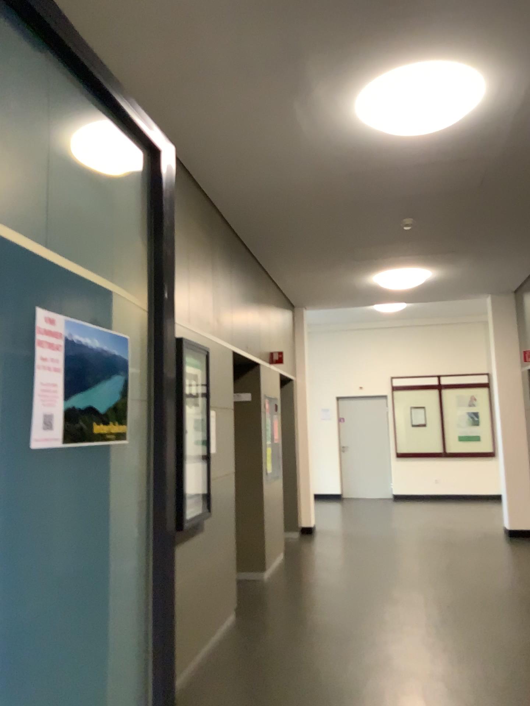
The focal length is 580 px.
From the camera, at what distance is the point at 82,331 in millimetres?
1416

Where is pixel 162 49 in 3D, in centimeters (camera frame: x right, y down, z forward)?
(-46, -134, 260)

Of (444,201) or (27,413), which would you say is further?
(444,201)

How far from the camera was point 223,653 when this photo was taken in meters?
3.68

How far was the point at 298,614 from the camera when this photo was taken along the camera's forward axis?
435 centimetres

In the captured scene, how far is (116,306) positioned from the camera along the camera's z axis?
5.48 feet

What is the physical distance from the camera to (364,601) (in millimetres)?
4609

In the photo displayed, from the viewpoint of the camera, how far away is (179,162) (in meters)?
3.63

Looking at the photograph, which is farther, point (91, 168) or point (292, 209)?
point (292, 209)

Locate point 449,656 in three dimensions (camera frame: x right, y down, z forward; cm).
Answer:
(112, 187, 357)

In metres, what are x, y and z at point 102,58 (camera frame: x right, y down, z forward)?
(-0.73, -1.30, 2.58)

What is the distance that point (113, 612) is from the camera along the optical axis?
1497mm

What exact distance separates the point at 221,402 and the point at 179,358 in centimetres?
121

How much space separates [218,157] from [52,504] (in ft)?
9.20

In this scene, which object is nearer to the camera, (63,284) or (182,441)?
(63,284)

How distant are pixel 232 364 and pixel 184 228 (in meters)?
1.39

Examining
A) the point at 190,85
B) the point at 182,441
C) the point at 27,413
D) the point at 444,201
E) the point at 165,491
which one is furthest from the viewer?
the point at 444,201

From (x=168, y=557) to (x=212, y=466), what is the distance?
248 centimetres

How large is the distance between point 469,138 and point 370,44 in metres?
1.12

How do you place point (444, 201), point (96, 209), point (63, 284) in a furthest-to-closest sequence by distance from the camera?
point (444, 201)
point (96, 209)
point (63, 284)

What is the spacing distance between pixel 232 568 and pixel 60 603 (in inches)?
137

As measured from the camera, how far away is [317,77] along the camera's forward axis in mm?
2816

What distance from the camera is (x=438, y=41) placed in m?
2.59
